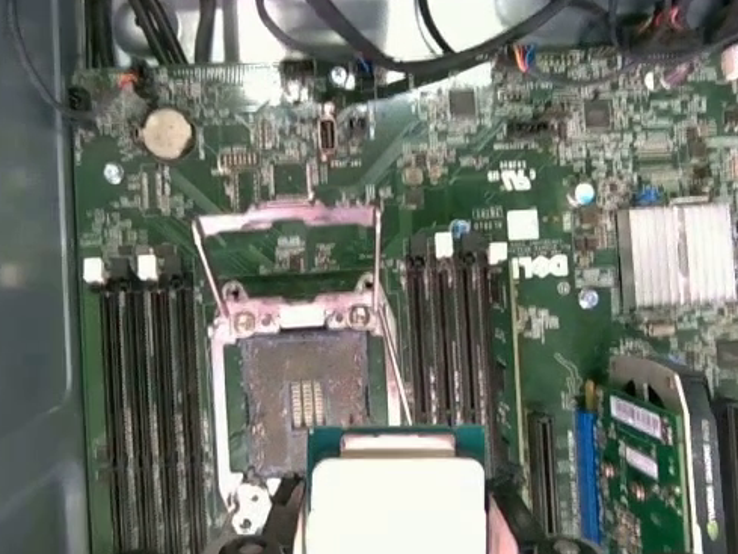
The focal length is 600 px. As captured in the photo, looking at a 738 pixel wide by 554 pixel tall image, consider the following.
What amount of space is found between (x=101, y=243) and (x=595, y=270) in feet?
0.679

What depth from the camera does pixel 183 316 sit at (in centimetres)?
24.3

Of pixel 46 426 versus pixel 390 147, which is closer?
pixel 46 426

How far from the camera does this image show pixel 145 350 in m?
0.243

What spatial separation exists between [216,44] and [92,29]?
5.4cm

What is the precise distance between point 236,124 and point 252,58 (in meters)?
0.036

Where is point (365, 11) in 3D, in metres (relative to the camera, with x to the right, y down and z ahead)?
(-0.001, -0.119, 0.262)

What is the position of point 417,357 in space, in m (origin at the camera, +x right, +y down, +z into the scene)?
(0.020, 0.033, 0.250)

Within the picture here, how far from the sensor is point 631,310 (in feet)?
0.842

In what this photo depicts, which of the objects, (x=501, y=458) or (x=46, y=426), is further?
(x=501, y=458)

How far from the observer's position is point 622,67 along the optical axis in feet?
0.809

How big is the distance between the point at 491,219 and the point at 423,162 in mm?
38

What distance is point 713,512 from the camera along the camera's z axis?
188 mm

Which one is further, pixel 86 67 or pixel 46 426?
pixel 86 67

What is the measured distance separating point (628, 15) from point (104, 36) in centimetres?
23.2

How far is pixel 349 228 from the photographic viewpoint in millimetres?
250

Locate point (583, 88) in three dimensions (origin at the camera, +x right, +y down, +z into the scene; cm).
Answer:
(9.2, -8.1, 25.4)

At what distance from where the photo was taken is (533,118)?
253 millimetres

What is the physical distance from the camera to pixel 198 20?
26.0 centimetres

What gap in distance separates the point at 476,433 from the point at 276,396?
0.359 ft

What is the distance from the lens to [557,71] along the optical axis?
254 mm
